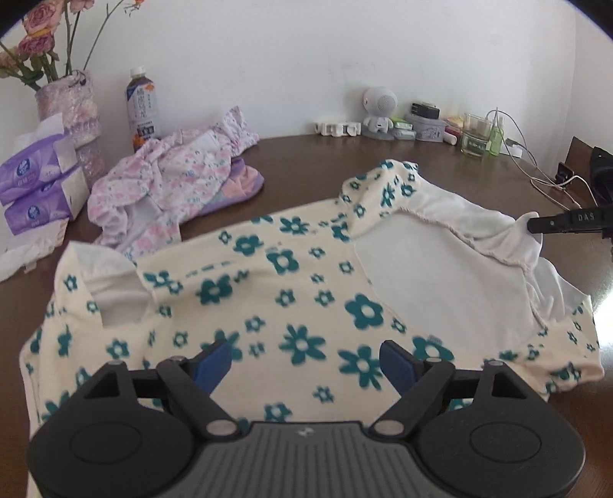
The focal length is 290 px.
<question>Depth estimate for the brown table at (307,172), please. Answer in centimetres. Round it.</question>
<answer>42 centimetres</answer>
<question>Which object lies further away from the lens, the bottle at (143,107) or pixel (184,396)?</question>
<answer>the bottle at (143,107)</answer>
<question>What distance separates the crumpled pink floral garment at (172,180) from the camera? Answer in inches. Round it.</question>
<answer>14 inches</answer>
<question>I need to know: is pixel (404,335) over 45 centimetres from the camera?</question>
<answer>no</answer>
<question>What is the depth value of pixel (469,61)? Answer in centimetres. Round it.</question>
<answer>58 centimetres</answer>
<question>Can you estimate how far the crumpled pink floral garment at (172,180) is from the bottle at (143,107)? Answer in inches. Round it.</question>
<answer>8 inches</answer>
